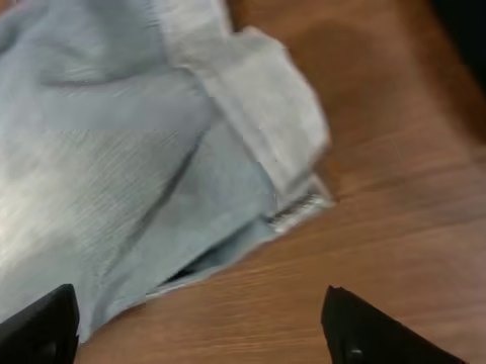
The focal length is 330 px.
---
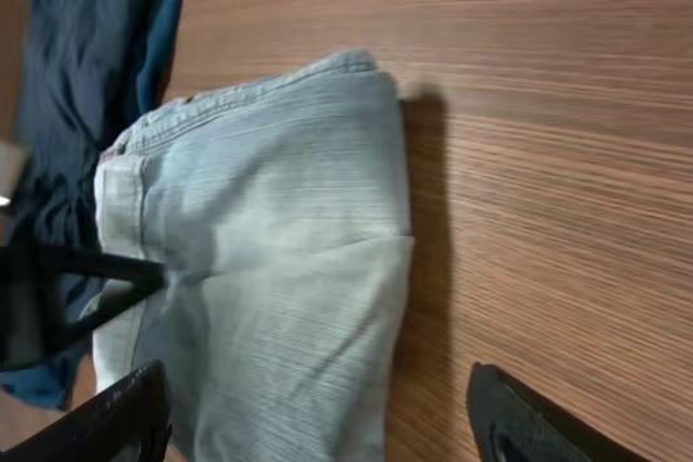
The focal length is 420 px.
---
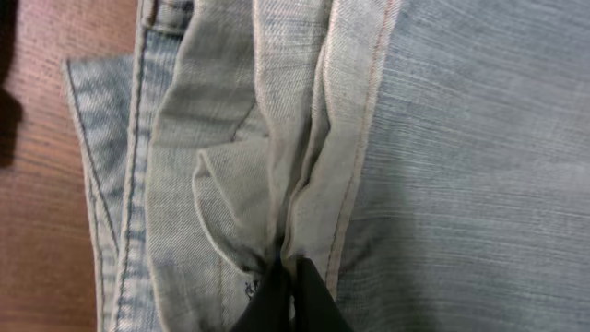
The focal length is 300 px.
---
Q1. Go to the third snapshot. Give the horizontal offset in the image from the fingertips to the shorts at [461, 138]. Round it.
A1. Right 3 inches

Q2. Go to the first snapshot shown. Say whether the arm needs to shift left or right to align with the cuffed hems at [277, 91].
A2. Right

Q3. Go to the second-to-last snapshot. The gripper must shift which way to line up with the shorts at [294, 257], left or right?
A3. Left

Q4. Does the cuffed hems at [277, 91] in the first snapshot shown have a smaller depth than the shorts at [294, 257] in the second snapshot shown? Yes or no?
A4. Yes

